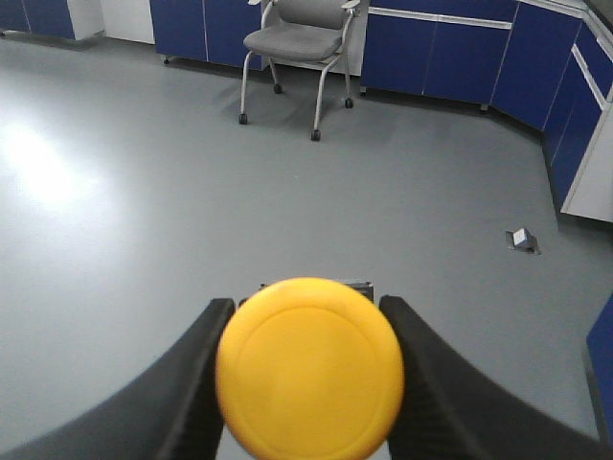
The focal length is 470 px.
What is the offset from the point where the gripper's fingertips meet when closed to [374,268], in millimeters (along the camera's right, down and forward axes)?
(248, 164, 1588)

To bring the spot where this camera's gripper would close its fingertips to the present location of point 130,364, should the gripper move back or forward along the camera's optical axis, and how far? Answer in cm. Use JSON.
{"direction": "forward", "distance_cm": 121.3}

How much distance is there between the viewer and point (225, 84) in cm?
313.2

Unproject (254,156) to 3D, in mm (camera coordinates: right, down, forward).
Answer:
(-255, -288, 2343)

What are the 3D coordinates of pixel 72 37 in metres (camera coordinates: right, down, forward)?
(-1.699, -1.290, 3.481)

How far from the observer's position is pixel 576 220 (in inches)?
79.88

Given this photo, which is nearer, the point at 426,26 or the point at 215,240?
the point at 215,240

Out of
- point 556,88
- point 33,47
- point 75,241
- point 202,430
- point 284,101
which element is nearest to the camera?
point 202,430

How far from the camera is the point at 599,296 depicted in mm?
1658

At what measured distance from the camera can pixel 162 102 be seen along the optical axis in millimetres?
2844

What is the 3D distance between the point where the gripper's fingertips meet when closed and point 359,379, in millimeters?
30

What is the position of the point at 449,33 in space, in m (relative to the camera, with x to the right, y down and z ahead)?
(0.808, -1.024, 2.687)

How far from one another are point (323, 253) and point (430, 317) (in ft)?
1.470

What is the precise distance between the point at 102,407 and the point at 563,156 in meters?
2.336

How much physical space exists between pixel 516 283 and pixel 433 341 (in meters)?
1.764

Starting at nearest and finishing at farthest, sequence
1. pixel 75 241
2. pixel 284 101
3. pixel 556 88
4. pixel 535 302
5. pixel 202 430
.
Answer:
1. pixel 202 430
2. pixel 535 302
3. pixel 75 241
4. pixel 556 88
5. pixel 284 101

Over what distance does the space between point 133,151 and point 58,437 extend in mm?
2423

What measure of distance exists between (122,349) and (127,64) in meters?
2.549

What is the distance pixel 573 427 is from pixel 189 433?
1468mm

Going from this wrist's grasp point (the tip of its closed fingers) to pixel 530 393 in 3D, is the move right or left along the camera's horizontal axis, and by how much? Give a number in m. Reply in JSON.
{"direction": "right", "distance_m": 0.620}

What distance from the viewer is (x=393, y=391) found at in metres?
0.093

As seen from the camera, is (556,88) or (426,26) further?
(426,26)

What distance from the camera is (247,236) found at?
1.823 meters

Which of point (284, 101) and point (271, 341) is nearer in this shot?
point (271, 341)

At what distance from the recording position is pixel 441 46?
2.739 meters

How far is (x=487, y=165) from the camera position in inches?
94.07

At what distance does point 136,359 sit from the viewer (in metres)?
1.346
